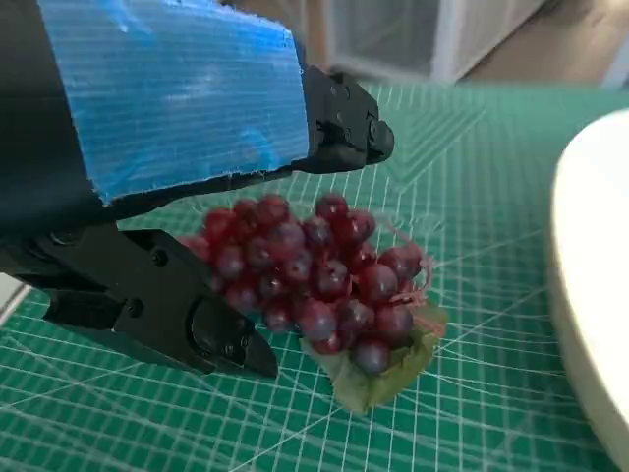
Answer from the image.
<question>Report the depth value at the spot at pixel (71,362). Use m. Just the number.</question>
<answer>0.205</answer>
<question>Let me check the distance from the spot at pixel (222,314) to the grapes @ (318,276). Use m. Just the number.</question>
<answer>0.073</answer>
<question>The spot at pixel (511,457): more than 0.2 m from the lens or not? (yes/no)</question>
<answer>No</answer>
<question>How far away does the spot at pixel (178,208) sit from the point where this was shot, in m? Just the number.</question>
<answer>0.281</answer>
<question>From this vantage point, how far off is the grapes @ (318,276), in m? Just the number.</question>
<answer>0.167</answer>
